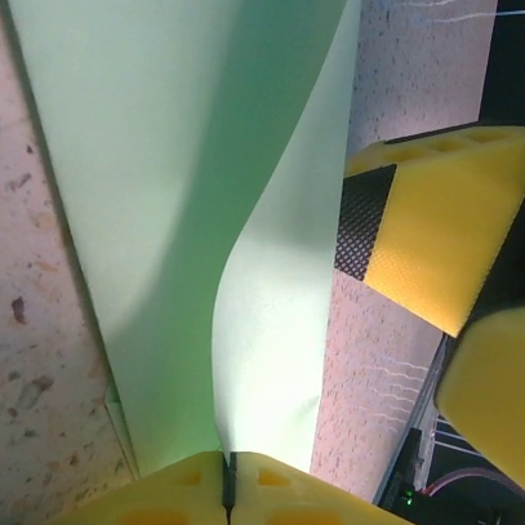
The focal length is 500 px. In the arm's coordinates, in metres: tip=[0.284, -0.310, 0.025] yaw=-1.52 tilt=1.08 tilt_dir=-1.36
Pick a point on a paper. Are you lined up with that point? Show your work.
Paper: pixel (192, 103)
Going straight down, the gripper lands at: (177, 461)
Gap right in the picture ≈ 0.003 m
Gap up in the picture ≈ 0.066 m
Picture right, in the arm's axes = (cos(yaw), sin(yaw)) = (cos(-1.52), sin(-1.52)) = (0.051, -0.999)
Picture up, in the arm's axes = (-sin(yaw), cos(yaw)) = (0.999, 0.051)
Move = gap right * picture right + gap up * picture up = 0.003 * (0.051, -0.999) + 0.066 * (0.999, 0.051) = (0.066, 0.000) m
Goal = tip + move = (0.284, -0.310) + (0.066, 0.000) = (0.350, -0.310) m
Distance to move = sqrt(0.066^2 + 0.000^2) = 0.066 m
Lined up (within 0.02 m)? 0.066 >= 0.02, so no
